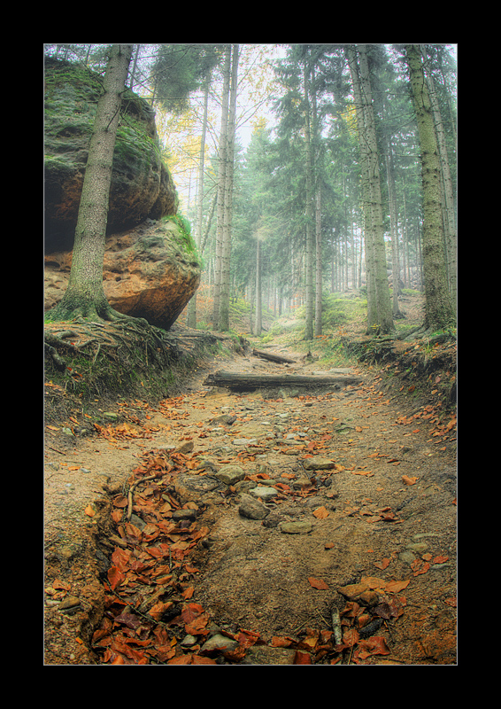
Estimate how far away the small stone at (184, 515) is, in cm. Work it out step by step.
Opposite edges: (172, 514), (197, 515)
Real size ≈ 18.3 cm
Size in the image = √((197 - 172)² + (515 - 514)²) = 25 px
Focal length ≈ 320 px
Distance from the camera = focal length · real size / size in the image = 320 · 18.3 / 25 = 234.2 cm
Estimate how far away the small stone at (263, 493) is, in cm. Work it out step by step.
Opposite edges: (249, 491), (278, 494)
Real size ≈ 23.7 cm
Size in the image = √((278 - 249)² + (494 - 491)²) = 29 px
Distance from the camera = focal length · real size / size in the image = 320 · 23.7 / 29 = 261.5 cm
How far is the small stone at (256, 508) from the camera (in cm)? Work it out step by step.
Opposite edges: (241, 497), (269, 513)
Real size ≈ 23.6 cm
Size in the image = √((269 - 241)² + (513 - 497)²) = 32 px
Distance from the camera = focal length · real size / size in the image = 320 · 23.6 / 32 = 236.0 cm
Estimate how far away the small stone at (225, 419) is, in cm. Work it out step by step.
Opposite edges: (210, 419), (236, 419)
Real size ≈ 36.4 cm
Size in the image = 236 - 210 = 26 px
Distance from the camera = focal length · real size / size in the image = 320 · 36.4 / 26 = 448.0 cm
